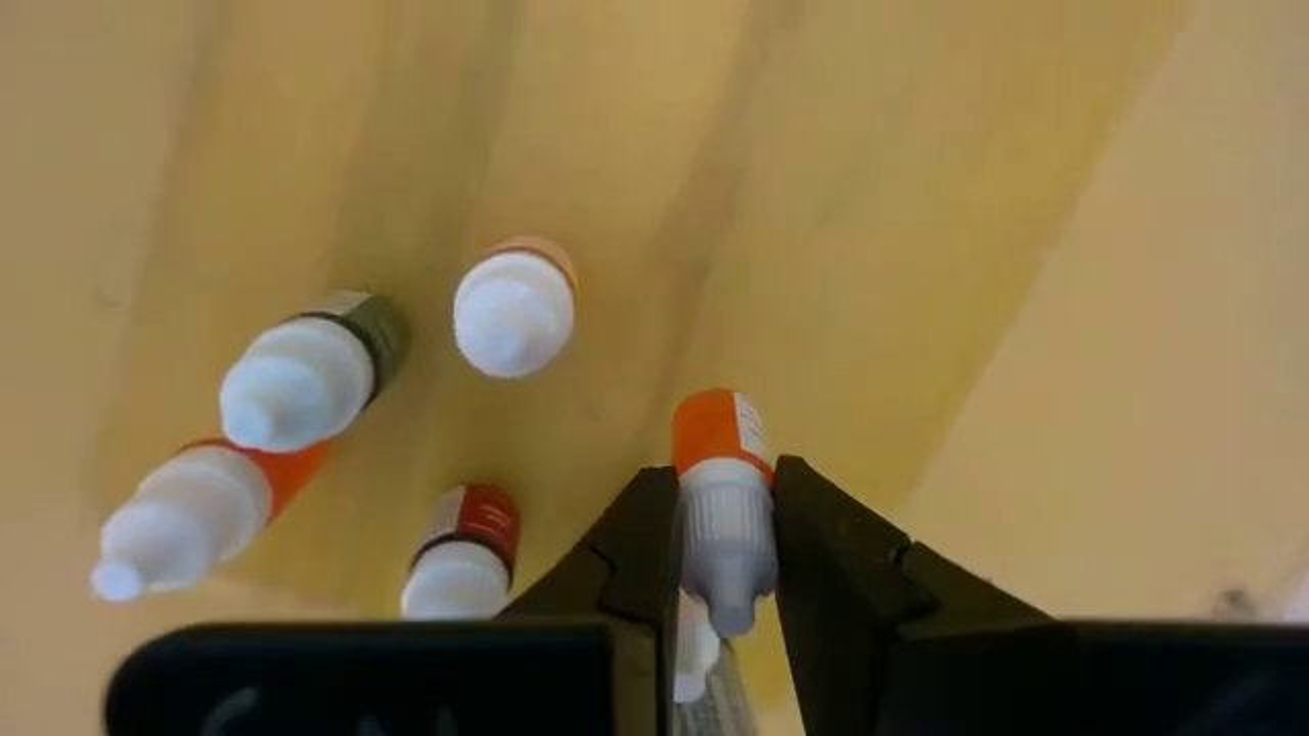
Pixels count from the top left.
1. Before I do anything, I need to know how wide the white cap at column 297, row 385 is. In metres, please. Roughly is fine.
0.02
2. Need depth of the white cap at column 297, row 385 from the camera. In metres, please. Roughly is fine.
0.09
